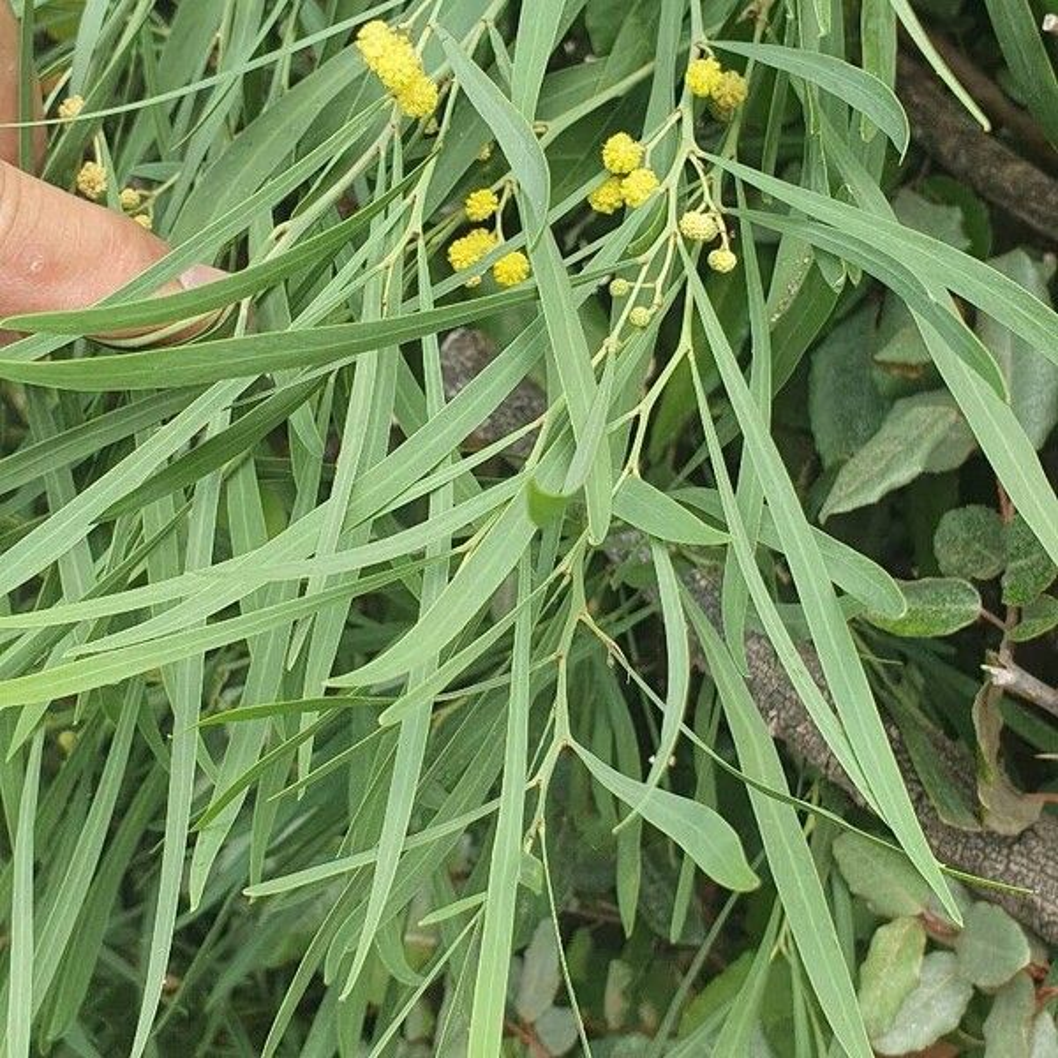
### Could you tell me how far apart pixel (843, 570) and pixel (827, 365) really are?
11.4 centimetres

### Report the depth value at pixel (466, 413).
32.5 centimetres

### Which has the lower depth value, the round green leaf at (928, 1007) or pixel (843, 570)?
pixel (843, 570)

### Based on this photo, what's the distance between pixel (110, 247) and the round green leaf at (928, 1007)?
23.0 centimetres

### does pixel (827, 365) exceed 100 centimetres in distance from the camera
no

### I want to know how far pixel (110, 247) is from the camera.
38.1 centimetres

